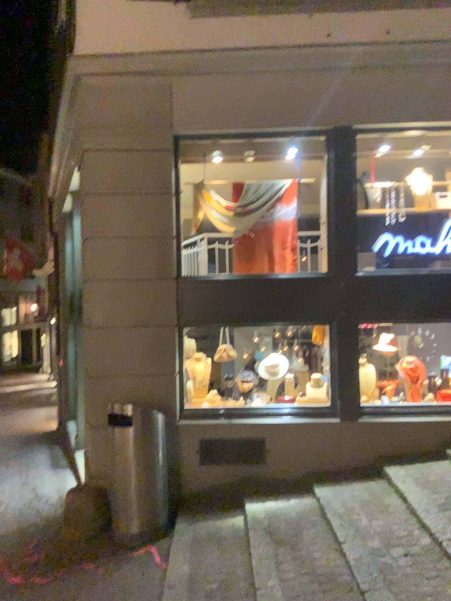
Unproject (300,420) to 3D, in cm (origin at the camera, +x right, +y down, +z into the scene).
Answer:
(74, 122, 483)

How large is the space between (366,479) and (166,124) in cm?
390

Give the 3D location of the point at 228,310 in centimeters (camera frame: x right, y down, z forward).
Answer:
(3, 16, 494)

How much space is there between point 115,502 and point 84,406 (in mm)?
957

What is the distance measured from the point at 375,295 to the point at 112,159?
2.89 m

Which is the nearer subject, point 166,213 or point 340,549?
point 340,549

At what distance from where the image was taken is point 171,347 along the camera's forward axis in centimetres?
484

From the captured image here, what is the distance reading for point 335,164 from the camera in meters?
4.90

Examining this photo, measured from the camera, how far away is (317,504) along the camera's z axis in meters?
4.26

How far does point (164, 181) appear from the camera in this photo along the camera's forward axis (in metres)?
4.83

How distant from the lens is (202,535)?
412 cm

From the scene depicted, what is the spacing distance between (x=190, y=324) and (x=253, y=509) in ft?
5.91

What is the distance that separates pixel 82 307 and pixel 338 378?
2.59m

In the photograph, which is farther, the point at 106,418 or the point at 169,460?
the point at 169,460

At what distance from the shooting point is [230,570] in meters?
3.47

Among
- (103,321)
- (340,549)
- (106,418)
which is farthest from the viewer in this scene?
(103,321)

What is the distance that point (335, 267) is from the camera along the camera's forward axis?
4934 millimetres

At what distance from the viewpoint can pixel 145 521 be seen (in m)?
4.31

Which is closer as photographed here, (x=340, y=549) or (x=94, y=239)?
(x=340, y=549)

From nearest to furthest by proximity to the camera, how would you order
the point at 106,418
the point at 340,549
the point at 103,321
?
the point at 340,549 → the point at 106,418 → the point at 103,321

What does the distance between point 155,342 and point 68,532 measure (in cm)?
183

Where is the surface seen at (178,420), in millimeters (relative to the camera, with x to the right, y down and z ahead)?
(-447, 1228, 4844)

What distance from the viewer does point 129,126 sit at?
4.78m
